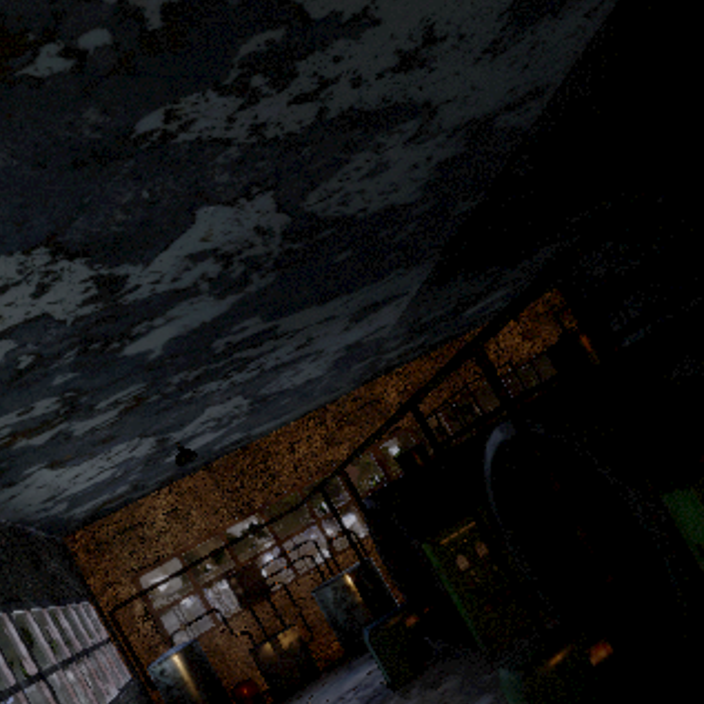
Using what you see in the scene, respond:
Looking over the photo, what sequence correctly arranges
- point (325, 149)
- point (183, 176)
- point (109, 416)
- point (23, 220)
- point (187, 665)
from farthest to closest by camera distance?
point (187, 665)
point (109, 416)
point (325, 149)
point (183, 176)
point (23, 220)

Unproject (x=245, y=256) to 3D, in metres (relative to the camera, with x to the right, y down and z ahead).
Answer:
(-1.21, -1.06, 8.82)

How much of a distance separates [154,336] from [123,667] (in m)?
12.5

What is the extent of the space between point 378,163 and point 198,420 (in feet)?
28.8

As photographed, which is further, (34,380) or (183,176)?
(34,380)

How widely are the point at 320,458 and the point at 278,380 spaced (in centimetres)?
679

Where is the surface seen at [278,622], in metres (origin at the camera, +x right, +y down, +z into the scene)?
(-2.11, 8.01, 20.39)

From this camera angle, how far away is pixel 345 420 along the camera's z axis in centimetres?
2268

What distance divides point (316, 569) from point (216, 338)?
12092mm

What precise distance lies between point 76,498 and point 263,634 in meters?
7.16

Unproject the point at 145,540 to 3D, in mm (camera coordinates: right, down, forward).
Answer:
(-5795, 5484, 20528)

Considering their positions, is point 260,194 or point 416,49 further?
point 260,194

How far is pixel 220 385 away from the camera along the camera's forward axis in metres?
13.7

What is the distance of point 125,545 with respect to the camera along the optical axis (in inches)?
803

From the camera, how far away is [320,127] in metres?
6.99

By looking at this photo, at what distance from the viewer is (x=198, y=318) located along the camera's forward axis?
9.93 meters

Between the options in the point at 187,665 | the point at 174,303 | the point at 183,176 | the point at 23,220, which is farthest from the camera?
the point at 187,665

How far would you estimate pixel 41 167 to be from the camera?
556 centimetres

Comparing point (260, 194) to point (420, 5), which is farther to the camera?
point (260, 194)

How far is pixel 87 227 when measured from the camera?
21.6 feet

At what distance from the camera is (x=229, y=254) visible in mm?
8542

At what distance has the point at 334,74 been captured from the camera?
20.7 feet

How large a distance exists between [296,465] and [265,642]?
5.33 metres
